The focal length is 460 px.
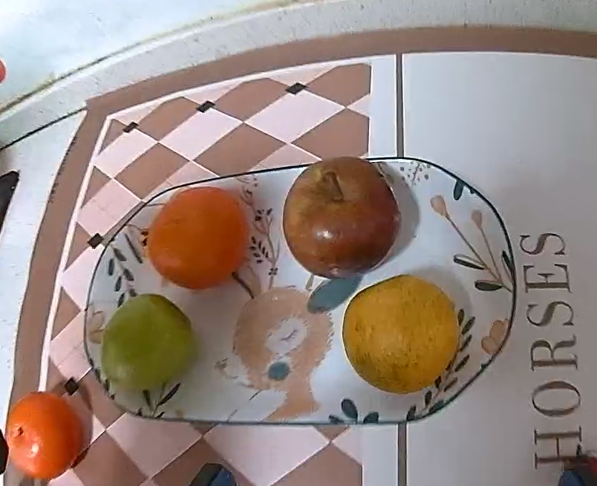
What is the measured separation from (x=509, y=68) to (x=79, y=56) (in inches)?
16.24

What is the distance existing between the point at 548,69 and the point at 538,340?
0.228m

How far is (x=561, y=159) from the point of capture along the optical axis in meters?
0.276

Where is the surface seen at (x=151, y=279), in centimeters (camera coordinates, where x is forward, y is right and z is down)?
(31.9, -10.6, 2.2)

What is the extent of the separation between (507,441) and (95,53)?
499 millimetres

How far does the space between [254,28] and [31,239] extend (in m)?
0.285

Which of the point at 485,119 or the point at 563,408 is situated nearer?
the point at 563,408

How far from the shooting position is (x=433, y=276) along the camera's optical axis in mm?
258

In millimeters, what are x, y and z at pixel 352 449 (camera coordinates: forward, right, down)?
(236, 28, 114)

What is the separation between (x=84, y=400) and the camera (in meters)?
0.307

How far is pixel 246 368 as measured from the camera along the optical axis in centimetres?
26.8

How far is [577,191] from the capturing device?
26.3cm

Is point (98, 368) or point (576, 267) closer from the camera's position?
point (576, 267)

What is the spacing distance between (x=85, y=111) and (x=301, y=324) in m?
0.376

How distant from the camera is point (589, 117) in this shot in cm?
28.6

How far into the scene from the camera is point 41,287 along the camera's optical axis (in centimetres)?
37.2

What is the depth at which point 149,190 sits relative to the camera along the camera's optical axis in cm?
37.1

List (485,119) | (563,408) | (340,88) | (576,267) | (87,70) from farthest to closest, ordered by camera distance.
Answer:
(87,70)
(340,88)
(485,119)
(576,267)
(563,408)

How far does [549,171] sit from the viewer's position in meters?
0.275

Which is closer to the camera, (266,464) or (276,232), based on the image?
(266,464)

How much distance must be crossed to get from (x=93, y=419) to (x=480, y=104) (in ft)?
1.199

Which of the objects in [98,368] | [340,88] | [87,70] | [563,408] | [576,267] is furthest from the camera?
[87,70]

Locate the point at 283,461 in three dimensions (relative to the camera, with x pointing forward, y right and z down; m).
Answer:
(0.245, -0.012, 0.124)
